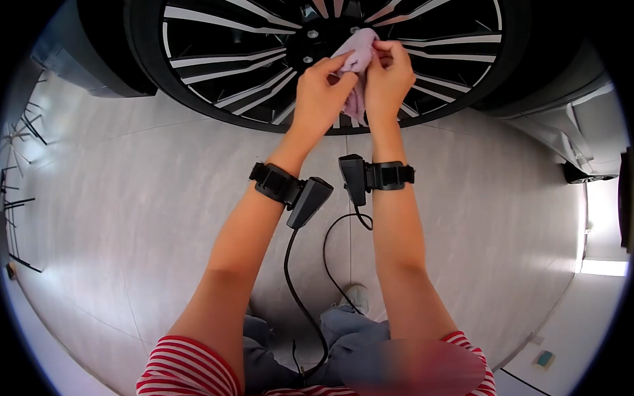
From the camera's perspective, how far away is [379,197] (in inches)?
11.25

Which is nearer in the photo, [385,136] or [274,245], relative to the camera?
[385,136]

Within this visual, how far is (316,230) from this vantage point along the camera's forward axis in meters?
0.576

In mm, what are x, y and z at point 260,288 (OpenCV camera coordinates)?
(-160, 256, 540)

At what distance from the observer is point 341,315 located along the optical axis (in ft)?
1.379

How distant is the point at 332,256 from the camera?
57.4 cm

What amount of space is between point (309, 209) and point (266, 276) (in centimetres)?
37.4

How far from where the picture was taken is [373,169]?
27.4 centimetres

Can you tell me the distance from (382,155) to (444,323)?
22.6 centimetres

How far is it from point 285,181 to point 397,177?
5.43 inches

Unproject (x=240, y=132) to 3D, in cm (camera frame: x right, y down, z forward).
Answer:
(-22.0, -19.0, 55.8)

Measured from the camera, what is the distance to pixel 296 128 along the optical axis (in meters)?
0.235

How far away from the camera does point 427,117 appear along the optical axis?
42.7cm

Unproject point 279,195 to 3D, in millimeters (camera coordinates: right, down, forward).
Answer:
(-44, -3, 244)

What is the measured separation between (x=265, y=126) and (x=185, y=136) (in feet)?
0.972

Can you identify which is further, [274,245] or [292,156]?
[274,245]

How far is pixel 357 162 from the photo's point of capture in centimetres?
26.9

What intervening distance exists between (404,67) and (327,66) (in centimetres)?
9.6

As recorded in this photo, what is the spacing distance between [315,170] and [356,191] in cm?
32.1

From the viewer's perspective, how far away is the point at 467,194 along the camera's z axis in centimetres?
66.8
